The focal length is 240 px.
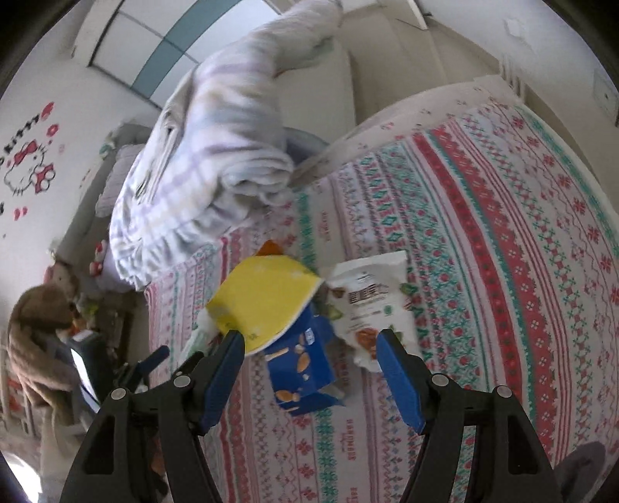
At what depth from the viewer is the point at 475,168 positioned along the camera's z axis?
0.558ft

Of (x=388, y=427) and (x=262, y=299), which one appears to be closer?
(x=388, y=427)

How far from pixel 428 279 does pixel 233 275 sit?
0.551ft

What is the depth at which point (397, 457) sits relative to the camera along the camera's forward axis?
13.6cm

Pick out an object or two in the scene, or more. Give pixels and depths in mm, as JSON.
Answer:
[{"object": "blue box", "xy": [305, 367], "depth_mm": 185}, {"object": "white bag", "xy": [368, 305], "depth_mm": 186}, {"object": "yellow pack", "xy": [263, 302], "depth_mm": 198}]

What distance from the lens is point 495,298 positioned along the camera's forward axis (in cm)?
13.7

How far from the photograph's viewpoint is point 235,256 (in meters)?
0.333

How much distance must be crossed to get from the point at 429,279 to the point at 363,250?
0.069m

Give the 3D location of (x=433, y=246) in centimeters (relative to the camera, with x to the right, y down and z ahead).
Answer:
(10.1, -2.2, 17.9)

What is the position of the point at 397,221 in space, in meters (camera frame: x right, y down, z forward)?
(0.078, -0.047, 0.206)

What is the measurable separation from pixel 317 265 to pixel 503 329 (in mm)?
182

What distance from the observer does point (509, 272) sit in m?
0.134

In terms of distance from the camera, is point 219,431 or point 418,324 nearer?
point 418,324

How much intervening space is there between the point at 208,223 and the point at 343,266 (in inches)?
7.68

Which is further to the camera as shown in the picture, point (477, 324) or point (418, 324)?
point (418, 324)

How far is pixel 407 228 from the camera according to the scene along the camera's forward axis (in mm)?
198

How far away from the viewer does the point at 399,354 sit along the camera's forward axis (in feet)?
0.291

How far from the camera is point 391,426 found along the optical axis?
0.150 meters
